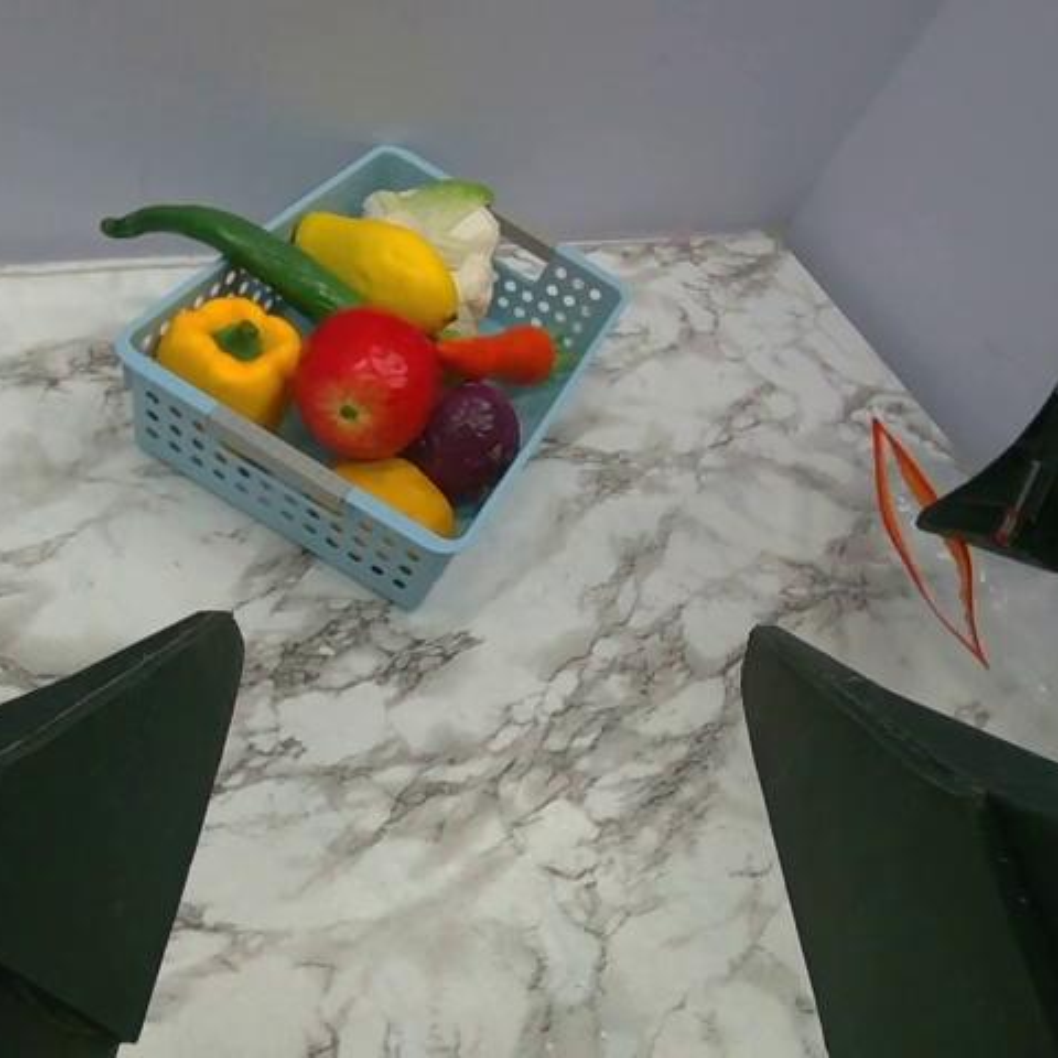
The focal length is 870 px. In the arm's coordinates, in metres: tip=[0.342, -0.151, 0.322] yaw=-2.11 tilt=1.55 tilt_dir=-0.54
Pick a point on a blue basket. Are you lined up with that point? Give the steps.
Blue basket: at (283, 459)
Where the gripper would land, going straight down: (261, 992)
Error right in the picture ≈ -0.042 m (measured parallel to the ground, though from here the point appears right of the landing spot)
Error up in the picture ≈ 0.220 m
Picture right, in the arm's axes = (cos(yaw), sin(yaw)) = (cos(-2.11), sin(-2.11)) = (-0.513, -0.858)
Picture up, in the arm's axes = (-sin(yaw), cos(yaw)) = (0.858, -0.513)
Move = error right · picture right + error up · picture up = -0.042 · (-0.513, -0.858) + 0.220 · (0.858, -0.513) = (0.210, -0.077) m
Target = tip + move = (0.342, -0.151) + (0.210, -0.077) = (0.552, -0.228) m
Length of the move = √(0.210² + (-0.077)²) = 0.224 m
Lined up (within 0.02 m)? 0.224 ≥ 0.02, so no
